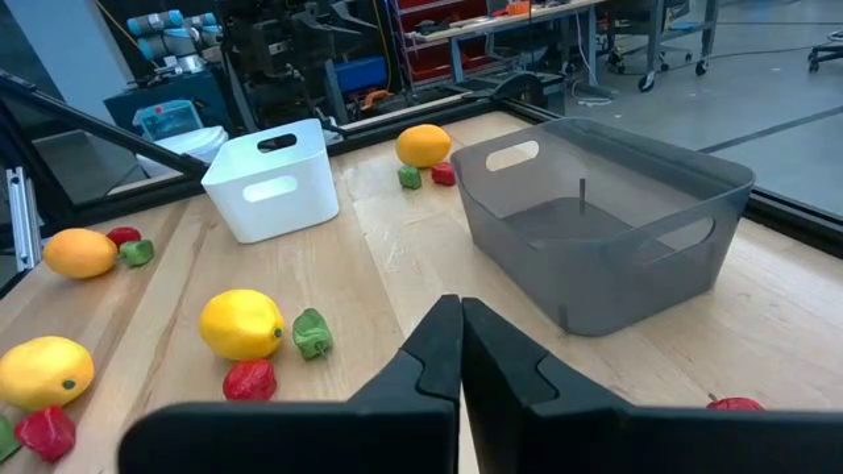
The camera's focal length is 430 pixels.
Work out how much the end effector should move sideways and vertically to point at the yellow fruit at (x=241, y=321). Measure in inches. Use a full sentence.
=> To face the yellow fruit at (x=241, y=321) head-on, the hand should translate 5.5 in left and 4.1 in down.
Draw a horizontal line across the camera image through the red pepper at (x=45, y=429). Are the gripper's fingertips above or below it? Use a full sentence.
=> In the camera image, the gripper's fingertips are above the red pepper at (x=45, y=429).
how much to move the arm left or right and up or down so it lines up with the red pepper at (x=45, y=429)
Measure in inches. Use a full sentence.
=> Along its own axes, the gripper should go toward the red pepper at (x=45, y=429) by 10.1 in left and 6.1 in down.
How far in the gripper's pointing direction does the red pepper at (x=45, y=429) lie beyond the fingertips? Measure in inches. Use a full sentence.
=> Along where the gripper points, the separation between its tips and the red pepper at (x=45, y=429) is 4.6 in.
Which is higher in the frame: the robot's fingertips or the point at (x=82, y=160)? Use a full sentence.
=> In the frame, the point at (x=82, y=160) appears higher than the robot's fingertips.
